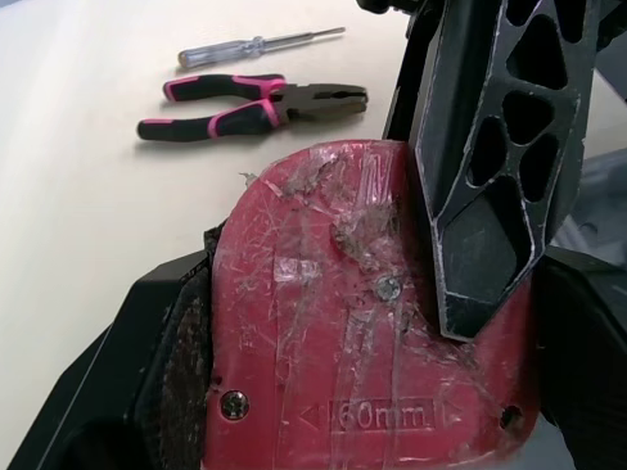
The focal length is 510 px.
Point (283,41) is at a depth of 355mm.
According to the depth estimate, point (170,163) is 311mm from the camera.
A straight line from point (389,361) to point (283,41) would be 318mm long.
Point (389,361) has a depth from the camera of 81mm.
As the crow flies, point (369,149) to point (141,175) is 253mm.
